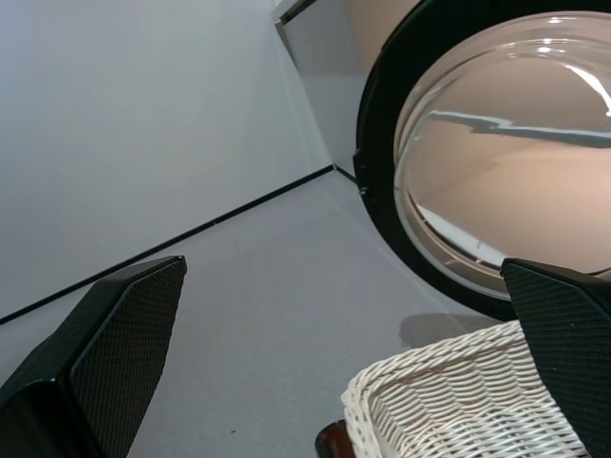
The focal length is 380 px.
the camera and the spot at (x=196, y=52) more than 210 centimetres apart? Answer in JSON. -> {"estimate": false}
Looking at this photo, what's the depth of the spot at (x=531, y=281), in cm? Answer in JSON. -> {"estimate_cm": 9.1}
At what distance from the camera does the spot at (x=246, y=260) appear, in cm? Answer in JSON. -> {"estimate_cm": 135.8}
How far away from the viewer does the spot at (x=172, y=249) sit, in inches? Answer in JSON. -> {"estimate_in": 67.8}
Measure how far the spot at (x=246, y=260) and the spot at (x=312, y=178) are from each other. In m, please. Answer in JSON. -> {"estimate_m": 0.685}
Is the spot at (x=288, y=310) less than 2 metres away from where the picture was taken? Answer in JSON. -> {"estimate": true}
